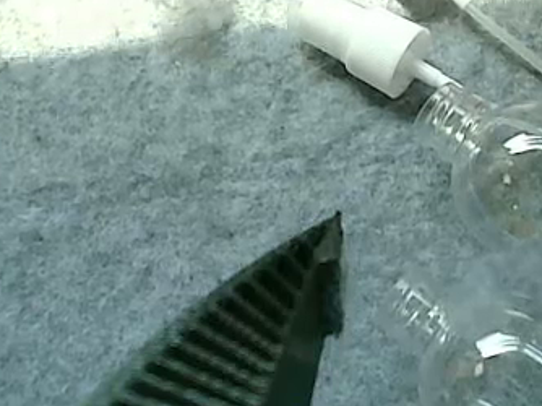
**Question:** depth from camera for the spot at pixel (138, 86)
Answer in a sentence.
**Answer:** I'd estimate 244 millimetres.

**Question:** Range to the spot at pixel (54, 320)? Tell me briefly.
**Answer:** Roughly 227 millimetres from the viewpoint.

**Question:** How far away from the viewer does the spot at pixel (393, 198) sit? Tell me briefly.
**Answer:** 212 millimetres from the camera.

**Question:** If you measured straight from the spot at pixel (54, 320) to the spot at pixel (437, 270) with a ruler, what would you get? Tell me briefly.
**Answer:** roughly 112 millimetres

